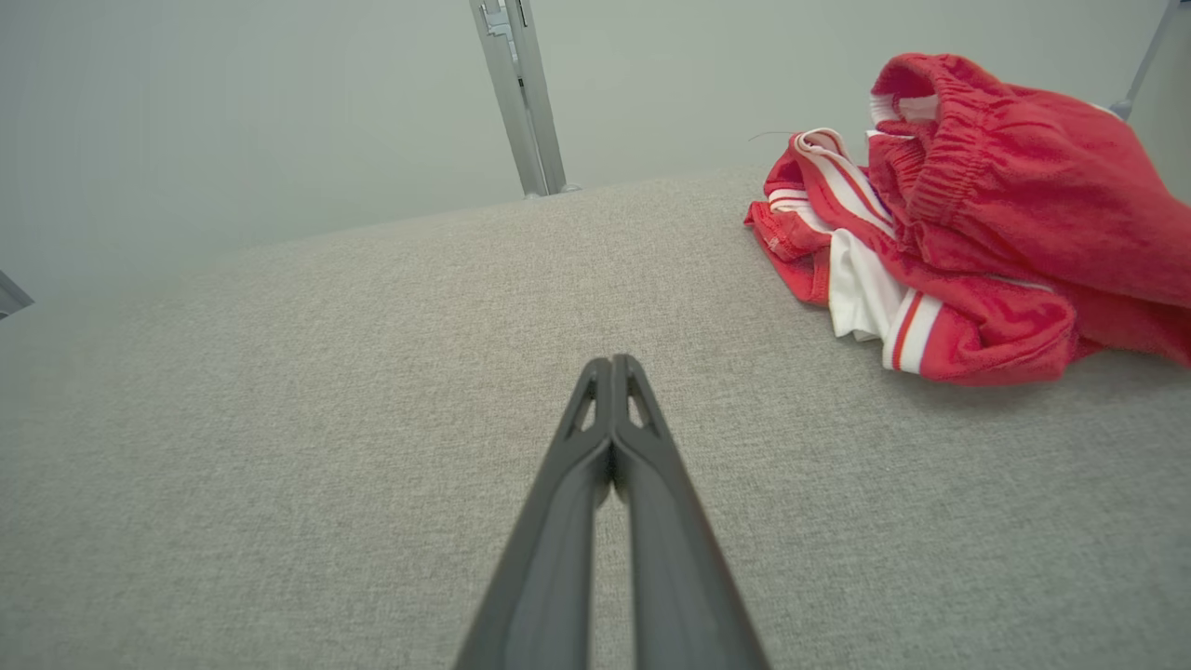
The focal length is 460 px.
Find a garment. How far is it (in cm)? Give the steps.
Position in the image: (968, 223)
Edge pixels: (1012, 278), (1077, 100)
Span in the image = sqrt((1077 - 1012)^2 + (278 - 100)^2) = 189 px
True span ≈ 6.9 cm
Depth = focal length * true span / span in the image = 460 * 6.9 / 189 = 16.8 cm
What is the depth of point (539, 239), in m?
0.334
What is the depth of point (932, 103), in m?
0.221
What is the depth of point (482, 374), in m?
0.233
